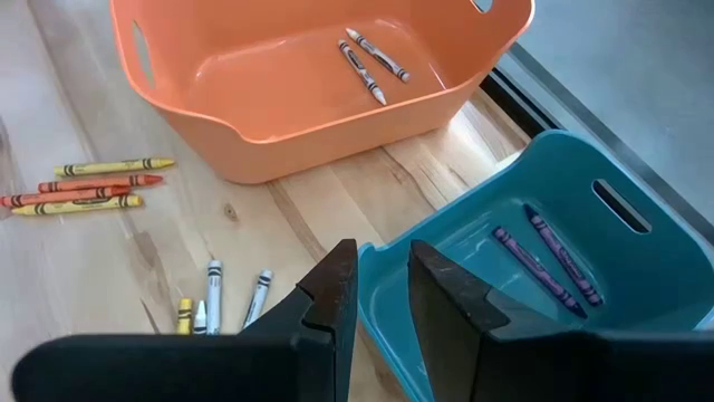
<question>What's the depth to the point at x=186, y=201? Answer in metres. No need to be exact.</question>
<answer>0.30 m</answer>
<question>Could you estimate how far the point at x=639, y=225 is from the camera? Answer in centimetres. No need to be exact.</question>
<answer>25 cm</answer>
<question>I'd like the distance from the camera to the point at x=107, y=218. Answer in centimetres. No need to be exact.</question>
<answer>28 cm</answer>
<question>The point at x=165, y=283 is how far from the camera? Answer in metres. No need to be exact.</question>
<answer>0.27 m</answer>
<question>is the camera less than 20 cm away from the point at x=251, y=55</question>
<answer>no</answer>
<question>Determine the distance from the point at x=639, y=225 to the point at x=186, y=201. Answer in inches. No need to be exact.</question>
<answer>13 in</answer>
